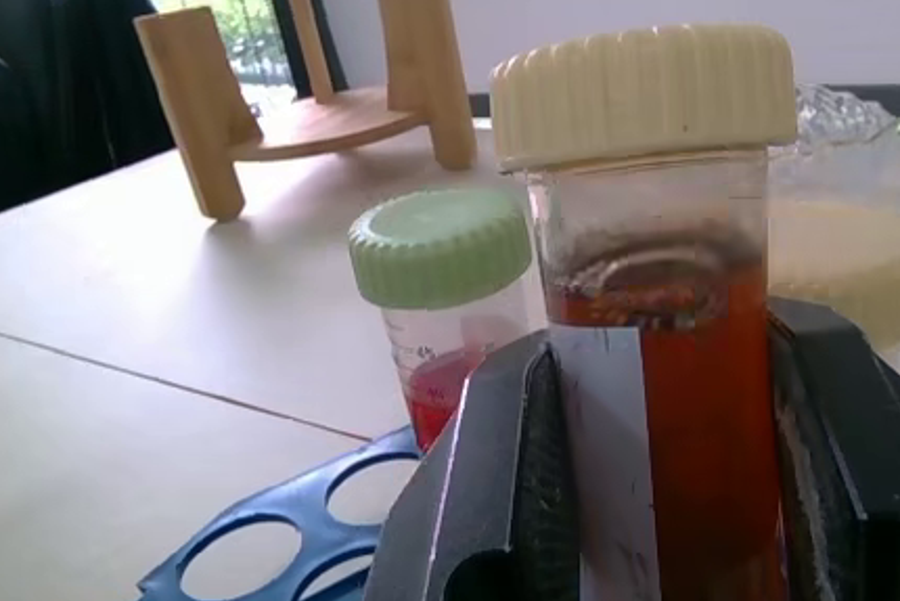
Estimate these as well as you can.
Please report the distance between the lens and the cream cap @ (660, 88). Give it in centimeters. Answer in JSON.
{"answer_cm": 7.7}

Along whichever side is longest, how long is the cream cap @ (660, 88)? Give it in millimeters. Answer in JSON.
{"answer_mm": 30}

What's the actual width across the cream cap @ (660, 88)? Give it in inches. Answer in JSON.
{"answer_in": 0.5}

